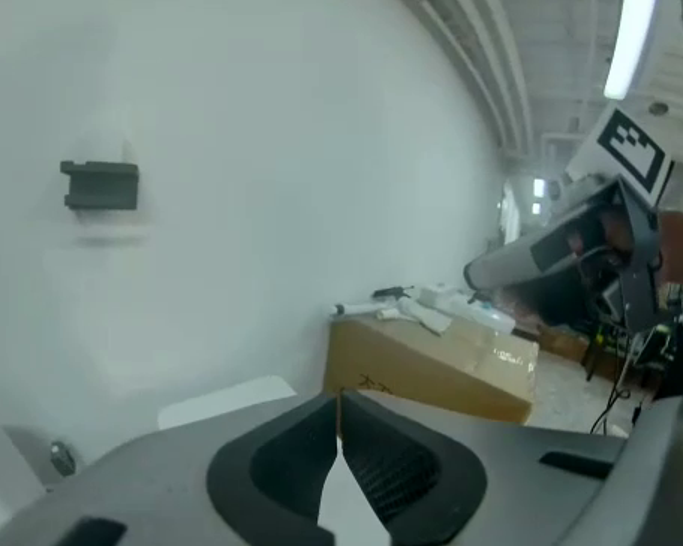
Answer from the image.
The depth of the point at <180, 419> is 43.6 centimetres.
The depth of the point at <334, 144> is 78.9 centimetres.
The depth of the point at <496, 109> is 190.6 centimetres.
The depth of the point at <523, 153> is 263.3 centimetres.
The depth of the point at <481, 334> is 93.9 centimetres.
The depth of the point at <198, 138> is 47.5 centimetres.
